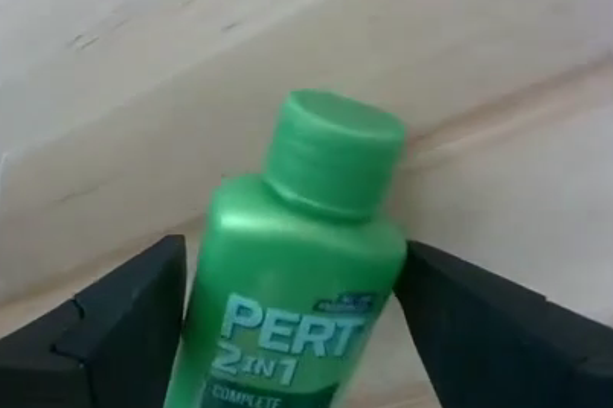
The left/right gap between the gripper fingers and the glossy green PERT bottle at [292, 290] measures 0.3 centimetres left.
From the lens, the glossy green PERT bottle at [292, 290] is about 8.1 centimetres away.
